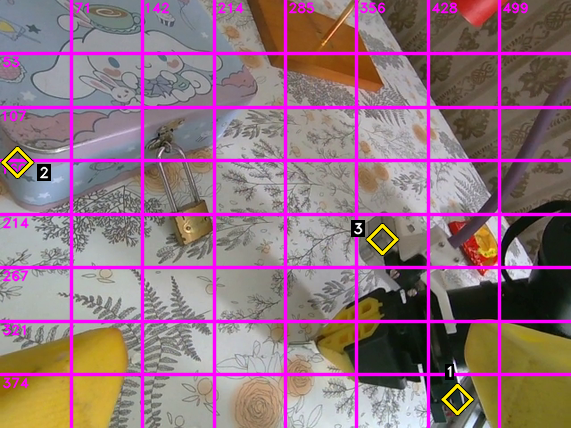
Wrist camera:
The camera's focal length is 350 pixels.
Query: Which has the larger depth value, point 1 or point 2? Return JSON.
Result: {"estimate": "point 1"}
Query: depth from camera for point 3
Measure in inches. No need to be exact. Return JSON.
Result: {"estimate_in": 9}
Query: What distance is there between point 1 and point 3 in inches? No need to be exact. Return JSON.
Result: {"estimate_in": 4}
